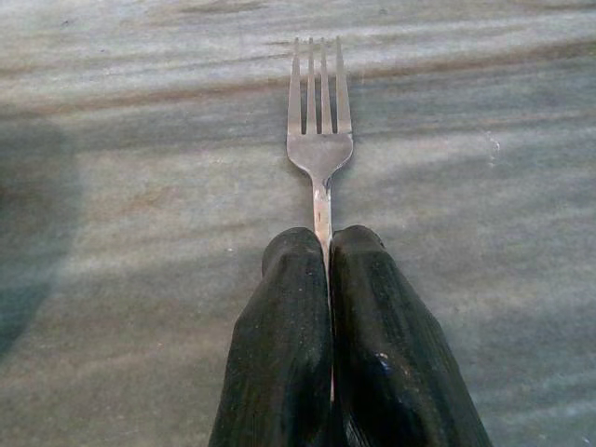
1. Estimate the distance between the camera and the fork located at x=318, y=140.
about 13.9 cm
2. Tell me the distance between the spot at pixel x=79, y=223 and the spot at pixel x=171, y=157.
about 3.9 cm
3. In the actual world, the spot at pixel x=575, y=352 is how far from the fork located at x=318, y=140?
about 10.0 cm
